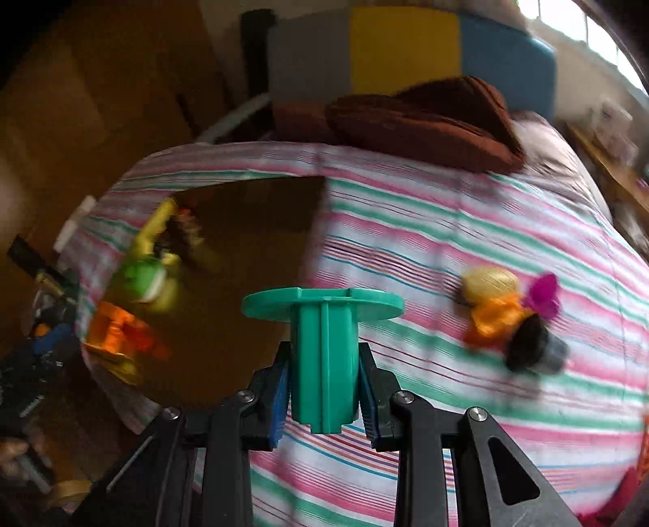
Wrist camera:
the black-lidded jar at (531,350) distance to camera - 16 centimetres
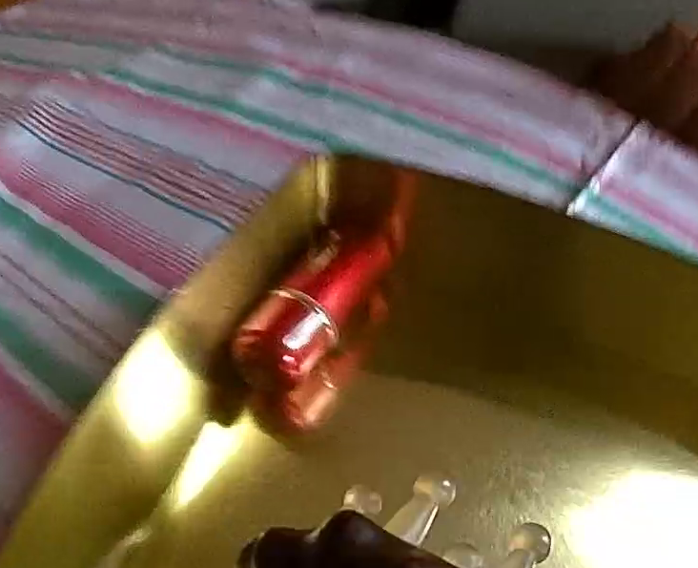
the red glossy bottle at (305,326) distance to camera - 18 centimetres
